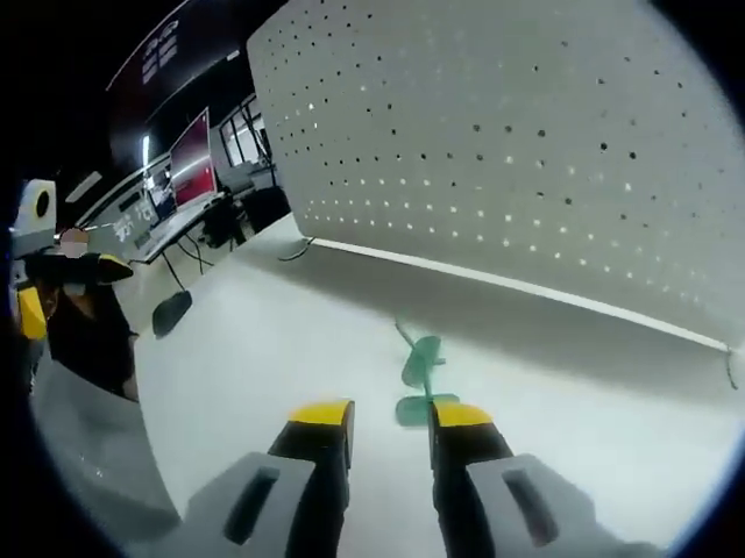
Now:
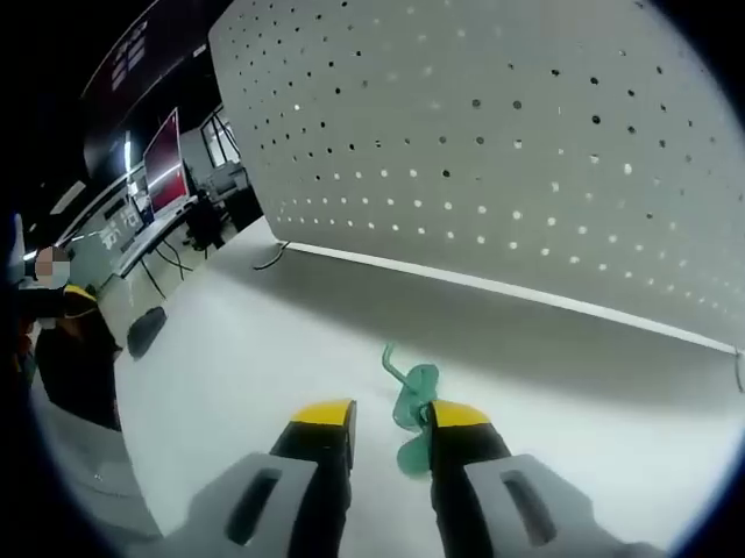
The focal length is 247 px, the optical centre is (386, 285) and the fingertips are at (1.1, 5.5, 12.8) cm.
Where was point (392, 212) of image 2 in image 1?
[408, 213]
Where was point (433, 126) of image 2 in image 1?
[444, 141]
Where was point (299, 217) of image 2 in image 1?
[326, 216]
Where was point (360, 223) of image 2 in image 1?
[380, 223]
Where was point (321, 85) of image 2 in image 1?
[349, 101]
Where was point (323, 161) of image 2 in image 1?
[349, 167]
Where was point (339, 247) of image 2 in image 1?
[360, 243]
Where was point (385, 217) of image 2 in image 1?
[402, 218]
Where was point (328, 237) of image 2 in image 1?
[351, 235]
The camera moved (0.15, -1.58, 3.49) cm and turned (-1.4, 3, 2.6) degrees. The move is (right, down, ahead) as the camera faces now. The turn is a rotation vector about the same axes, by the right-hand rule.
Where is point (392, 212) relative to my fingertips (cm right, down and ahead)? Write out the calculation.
Same point in image 1: (408, 213)
Lens distortion: small
With the camera's turn undone = (408, 213) rotated by (1.4, -3, -2.6) degrees = (392, 206)
Parallax in y = 206 - 212 = -6 px, too small to triangulate
Depth by eye: about 20.5 cm
Right of the camera: about 0.5 cm
Down from the camera: about -6.3 cm
From the fingertips = (right, down, depth) - fingertips = (0.5, -6.3, 20.5) - (1.1, 5.5, 12.8) = (-0.6, -11.8, 7.7) cm
Would closing now pinch that exact spot? no
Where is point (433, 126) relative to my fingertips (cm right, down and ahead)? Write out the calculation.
Same point in image 1: (444, 141)
Lens distortion: too large to triangulate
Depth by eye: about 13.6 cm
Right of the camera: about 3.1 cm
Down from the camera: about -10.5 cm
From the fingertips = (right, down, depth) - fingertips = (3.1, -10.5, 13.6) - (1.1, 5.5, 12.8) = (2.0, -16.0, 0.8) cm
Would closing now pinch that exact spot? no
